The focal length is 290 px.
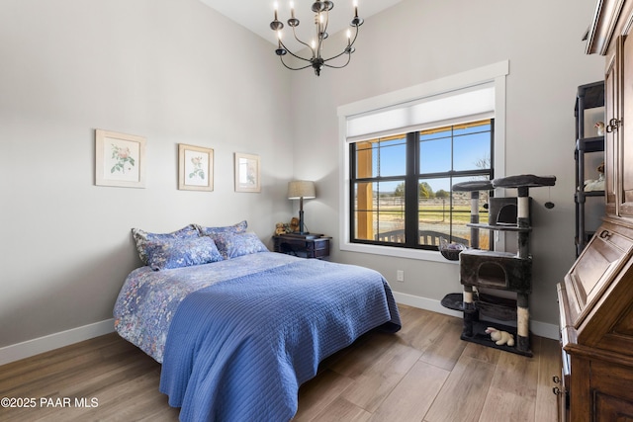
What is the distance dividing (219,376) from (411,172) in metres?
2.78

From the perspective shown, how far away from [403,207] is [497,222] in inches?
44.9

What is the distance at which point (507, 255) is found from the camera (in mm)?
2273

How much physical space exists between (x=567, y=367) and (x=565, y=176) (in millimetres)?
1954

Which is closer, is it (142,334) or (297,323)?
(297,323)

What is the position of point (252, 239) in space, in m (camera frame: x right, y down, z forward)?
(-0.74, 0.33, 3.31)

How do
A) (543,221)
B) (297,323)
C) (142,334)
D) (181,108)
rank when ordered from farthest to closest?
(181,108), (543,221), (142,334), (297,323)

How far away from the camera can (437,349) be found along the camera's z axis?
2.26 metres

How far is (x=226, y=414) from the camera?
1374 mm

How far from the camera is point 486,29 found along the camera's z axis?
265cm

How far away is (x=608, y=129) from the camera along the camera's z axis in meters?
1.29

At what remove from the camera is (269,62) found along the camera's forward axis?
13.2ft

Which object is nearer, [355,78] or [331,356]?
[331,356]

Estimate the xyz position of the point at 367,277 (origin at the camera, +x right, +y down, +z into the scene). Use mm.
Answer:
(423, 550, 2373)

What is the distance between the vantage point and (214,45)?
339 centimetres

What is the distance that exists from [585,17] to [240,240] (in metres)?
3.58

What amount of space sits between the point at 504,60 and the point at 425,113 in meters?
0.79

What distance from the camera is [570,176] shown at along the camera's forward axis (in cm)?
228

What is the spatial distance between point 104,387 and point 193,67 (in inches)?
120

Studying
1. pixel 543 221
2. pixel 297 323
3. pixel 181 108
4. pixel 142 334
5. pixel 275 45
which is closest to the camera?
pixel 297 323

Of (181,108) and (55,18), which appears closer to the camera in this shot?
(55,18)

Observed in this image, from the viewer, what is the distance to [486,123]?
2848 mm

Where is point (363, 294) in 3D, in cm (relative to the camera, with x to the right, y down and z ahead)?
(36, 65, 222)
